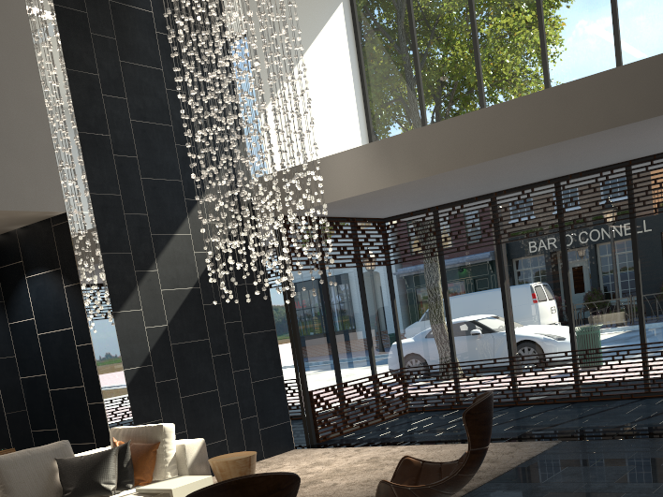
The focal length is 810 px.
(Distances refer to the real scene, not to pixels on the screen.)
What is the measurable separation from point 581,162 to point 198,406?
503 cm

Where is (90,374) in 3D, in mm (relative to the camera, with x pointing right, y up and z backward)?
(-2304, -1185, -7701)

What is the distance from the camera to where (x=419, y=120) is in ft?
38.1

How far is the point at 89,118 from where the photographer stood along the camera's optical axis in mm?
8218

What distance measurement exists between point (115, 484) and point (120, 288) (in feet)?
8.51

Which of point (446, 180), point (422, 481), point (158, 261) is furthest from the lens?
point (446, 180)

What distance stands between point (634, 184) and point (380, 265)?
349 cm

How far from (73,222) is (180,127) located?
186 cm

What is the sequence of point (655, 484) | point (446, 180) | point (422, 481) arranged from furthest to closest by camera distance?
point (446, 180), point (655, 484), point (422, 481)

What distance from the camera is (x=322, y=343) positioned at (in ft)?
34.2

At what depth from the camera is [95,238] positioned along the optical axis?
7957mm

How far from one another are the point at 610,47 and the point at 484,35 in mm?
1635

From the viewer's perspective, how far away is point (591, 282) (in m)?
10.1

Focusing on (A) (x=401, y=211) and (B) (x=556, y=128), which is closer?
(B) (x=556, y=128)

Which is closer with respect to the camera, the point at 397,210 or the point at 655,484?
the point at 655,484

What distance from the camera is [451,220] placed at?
1131 cm

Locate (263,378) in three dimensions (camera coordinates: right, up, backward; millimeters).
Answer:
(-801, -1497, -9426)

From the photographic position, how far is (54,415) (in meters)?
8.09

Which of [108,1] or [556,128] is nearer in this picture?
[556,128]

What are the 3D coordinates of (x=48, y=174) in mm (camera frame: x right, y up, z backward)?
(-2544, 627, -7708)

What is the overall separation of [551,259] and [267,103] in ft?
13.1

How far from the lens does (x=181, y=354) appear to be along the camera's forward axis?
8.50m

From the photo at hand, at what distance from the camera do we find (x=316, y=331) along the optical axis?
34.0 ft
